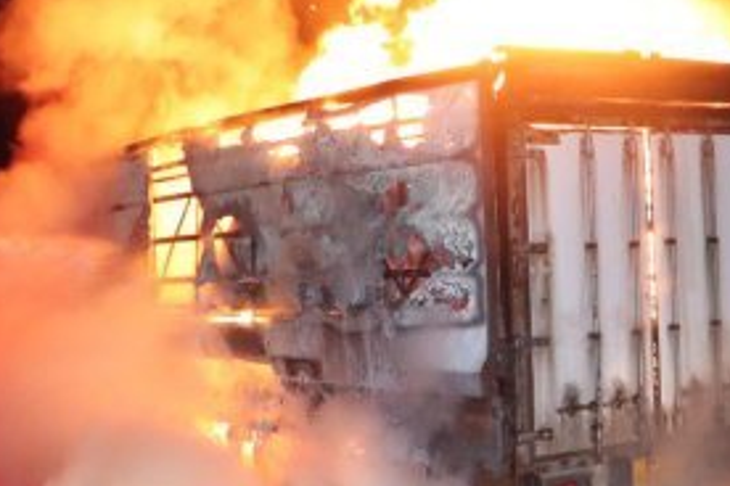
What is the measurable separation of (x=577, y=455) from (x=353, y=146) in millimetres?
2240

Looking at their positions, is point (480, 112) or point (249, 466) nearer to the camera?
point (480, 112)

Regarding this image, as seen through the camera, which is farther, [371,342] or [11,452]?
[11,452]

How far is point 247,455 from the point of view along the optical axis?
9.30 metres

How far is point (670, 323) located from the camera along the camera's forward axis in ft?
24.9

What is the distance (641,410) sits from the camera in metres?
7.46

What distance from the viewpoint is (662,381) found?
7528 mm

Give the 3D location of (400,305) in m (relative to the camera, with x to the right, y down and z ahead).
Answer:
(0.20, 0.35, 7.72)

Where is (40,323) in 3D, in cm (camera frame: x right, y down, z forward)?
(-273, 68, 1182)

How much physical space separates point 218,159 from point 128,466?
2.48 m

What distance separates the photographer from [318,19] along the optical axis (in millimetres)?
13424

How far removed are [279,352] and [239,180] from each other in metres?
1.21

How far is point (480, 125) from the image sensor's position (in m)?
7.11

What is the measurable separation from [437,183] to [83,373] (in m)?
4.74

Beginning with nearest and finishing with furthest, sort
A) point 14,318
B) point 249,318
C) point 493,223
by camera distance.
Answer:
point 493,223, point 249,318, point 14,318

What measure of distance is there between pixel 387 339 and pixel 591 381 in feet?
4.06

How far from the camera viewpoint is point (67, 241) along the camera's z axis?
11.9 metres

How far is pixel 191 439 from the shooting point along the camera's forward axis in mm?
9927

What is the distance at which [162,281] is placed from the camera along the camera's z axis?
10255mm

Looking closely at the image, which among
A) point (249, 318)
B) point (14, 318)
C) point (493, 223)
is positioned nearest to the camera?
point (493, 223)

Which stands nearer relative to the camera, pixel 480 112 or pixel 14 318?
pixel 480 112

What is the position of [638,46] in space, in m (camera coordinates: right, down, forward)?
(2.12, -1.52, 10.62)

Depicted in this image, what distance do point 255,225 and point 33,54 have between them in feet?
21.1
